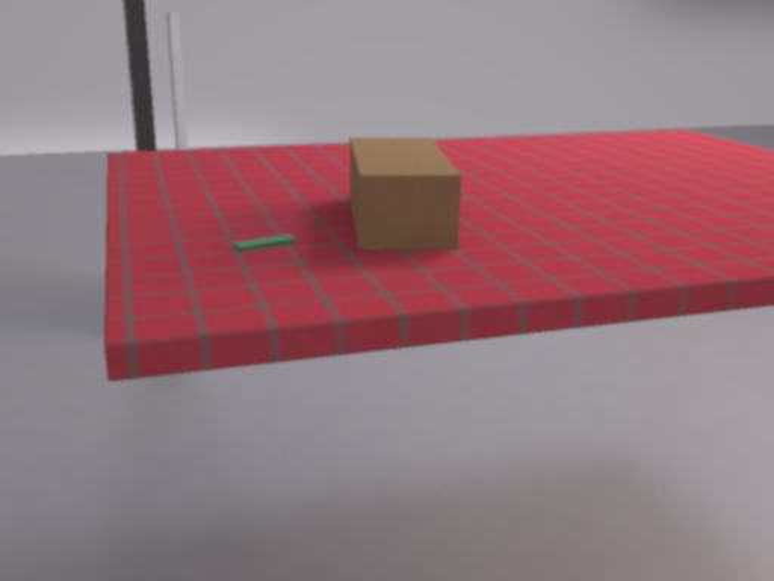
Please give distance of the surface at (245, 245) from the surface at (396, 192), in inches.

roughly 6.2 inches

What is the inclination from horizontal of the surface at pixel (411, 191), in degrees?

roughly 90 degrees

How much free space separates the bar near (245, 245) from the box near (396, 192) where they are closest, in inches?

roughly 2.5 inches

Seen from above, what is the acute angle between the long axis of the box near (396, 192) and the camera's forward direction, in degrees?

roughly 5 degrees

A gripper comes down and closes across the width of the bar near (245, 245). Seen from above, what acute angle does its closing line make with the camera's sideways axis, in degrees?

roughly 56 degrees

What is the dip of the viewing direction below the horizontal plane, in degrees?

roughly 19 degrees

